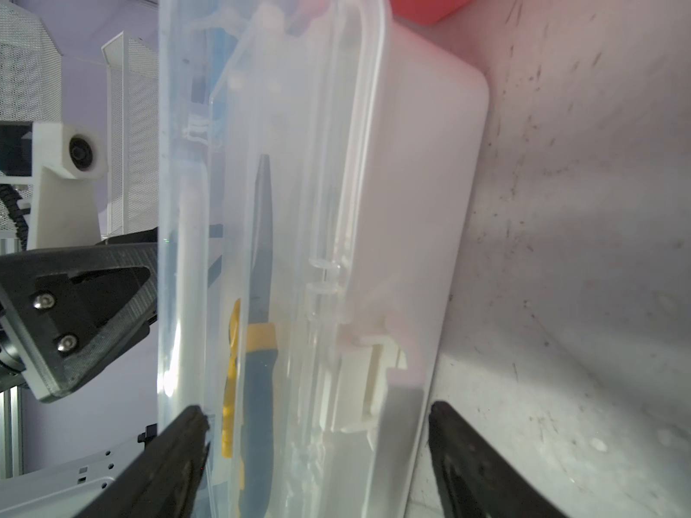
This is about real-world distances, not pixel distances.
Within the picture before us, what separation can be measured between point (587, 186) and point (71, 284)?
0.23 metres

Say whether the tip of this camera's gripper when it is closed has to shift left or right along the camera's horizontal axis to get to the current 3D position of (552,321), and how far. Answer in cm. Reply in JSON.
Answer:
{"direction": "right", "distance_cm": 8.6}

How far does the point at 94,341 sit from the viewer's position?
133 millimetres

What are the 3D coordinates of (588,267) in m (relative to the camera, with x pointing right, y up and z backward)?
(0.082, -0.003, -0.109)

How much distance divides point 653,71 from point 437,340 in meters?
0.12

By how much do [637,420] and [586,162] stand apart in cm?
7.8

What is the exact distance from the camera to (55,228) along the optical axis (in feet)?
0.53

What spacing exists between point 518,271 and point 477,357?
0.136ft

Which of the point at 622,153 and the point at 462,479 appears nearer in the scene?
the point at 462,479

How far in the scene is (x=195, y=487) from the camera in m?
0.09

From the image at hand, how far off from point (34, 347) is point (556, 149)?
0.762 feet

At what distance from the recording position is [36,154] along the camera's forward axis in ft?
0.50

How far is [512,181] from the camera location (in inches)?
5.07

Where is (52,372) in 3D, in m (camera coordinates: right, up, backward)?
(-0.136, -0.050, -0.121)

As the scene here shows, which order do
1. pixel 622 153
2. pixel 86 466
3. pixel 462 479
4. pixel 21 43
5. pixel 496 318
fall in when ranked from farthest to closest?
pixel 21 43, pixel 86 466, pixel 496 318, pixel 622 153, pixel 462 479

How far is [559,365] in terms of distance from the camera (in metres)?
0.12

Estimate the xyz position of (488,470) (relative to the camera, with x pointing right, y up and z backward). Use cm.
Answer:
(3.2, -4.5, -7.0)

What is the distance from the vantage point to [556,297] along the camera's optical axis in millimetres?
117

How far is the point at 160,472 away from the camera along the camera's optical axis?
66 mm

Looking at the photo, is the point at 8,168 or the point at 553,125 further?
the point at 8,168

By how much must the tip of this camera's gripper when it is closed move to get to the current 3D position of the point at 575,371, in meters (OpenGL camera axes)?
(0.090, 0.013, -0.017)

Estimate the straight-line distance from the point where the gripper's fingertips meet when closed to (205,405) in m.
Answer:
0.06

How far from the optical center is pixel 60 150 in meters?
0.15

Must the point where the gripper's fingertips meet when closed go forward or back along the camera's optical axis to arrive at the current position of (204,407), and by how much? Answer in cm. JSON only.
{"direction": "forward", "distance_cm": 2.8}

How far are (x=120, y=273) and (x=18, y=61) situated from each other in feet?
1.84

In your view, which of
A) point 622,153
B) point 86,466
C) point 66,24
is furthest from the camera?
point 66,24

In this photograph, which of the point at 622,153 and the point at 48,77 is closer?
the point at 622,153
